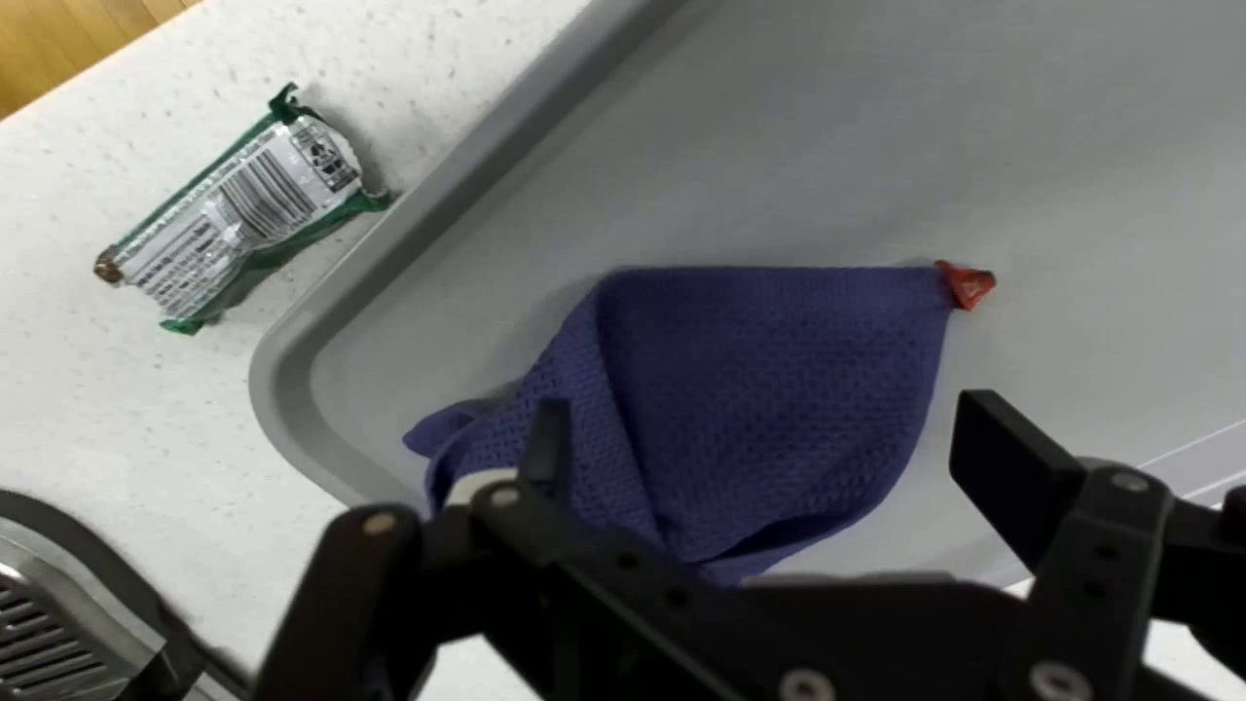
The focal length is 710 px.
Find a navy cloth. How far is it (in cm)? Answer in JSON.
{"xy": [742, 376], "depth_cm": 25.8}
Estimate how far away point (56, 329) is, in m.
0.32
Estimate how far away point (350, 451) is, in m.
0.34
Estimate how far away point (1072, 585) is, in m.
0.08
